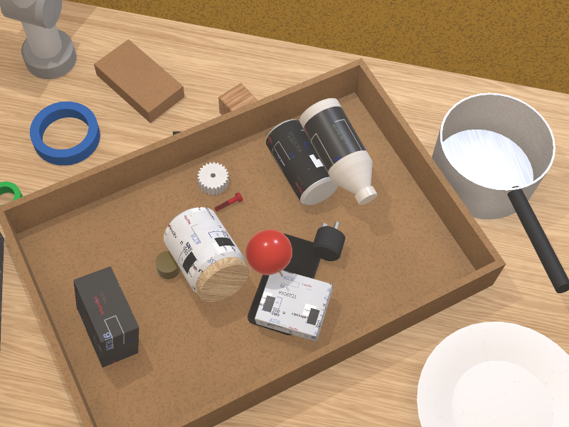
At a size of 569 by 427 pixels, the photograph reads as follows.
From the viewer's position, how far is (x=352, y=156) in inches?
46.94

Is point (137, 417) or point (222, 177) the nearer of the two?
point (137, 417)

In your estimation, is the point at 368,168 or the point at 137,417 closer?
the point at 137,417

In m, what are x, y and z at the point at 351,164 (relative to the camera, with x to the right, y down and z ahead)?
(0.094, -0.070, 1.189)

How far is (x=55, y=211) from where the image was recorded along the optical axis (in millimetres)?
1245

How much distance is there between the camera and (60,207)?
1243 mm

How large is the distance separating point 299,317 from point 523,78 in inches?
25.55

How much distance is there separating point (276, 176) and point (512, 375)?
17.90 inches

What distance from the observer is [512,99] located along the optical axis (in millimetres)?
1277

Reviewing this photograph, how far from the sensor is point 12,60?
139.9 cm

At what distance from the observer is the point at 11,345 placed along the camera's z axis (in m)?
1.169

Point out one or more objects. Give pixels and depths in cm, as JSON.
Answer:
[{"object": "cap", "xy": [166, 265], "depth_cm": 120.3}]

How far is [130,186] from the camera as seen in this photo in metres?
1.289

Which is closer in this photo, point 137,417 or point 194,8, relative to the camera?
point 137,417

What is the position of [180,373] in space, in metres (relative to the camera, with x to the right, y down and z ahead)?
(-0.143, 0.220, 1.154)

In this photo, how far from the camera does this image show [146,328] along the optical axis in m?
1.183

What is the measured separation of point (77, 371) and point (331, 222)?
426mm

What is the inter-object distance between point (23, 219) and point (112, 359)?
0.832 feet
